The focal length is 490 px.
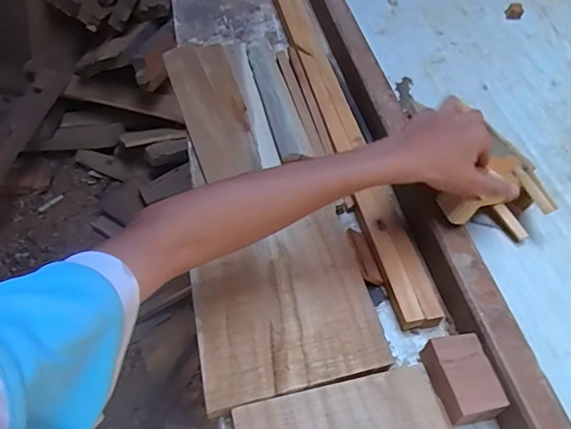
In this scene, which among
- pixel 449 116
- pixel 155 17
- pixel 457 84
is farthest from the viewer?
pixel 155 17

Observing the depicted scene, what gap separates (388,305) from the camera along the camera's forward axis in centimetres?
47.4

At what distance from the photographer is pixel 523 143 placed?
0.616 meters

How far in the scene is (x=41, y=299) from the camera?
0.808 ft

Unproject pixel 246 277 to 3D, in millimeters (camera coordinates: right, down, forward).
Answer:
(-38, 60, 465)

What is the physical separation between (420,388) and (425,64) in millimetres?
502

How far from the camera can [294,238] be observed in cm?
50.2

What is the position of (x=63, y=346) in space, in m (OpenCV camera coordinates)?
(-0.112, 0.067, 0.246)

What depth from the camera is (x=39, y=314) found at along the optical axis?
24.1 centimetres

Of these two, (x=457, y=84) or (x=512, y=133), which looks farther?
(x=457, y=84)

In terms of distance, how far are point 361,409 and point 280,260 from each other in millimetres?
160

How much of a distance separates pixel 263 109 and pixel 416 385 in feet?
1.256

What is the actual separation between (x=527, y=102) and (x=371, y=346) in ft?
1.490

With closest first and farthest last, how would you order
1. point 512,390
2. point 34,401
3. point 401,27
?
1. point 34,401
2. point 512,390
3. point 401,27

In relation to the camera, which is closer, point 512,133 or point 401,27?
point 512,133

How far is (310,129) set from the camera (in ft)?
2.022

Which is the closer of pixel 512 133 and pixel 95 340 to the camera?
pixel 95 340

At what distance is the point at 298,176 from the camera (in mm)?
385

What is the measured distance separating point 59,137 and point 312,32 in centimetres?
114.1

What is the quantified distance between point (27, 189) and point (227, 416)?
137.7cm

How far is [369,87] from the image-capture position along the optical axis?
0.614m

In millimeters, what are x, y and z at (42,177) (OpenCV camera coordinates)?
(-753, -113, 1530)

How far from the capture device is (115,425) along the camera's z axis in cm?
109.3
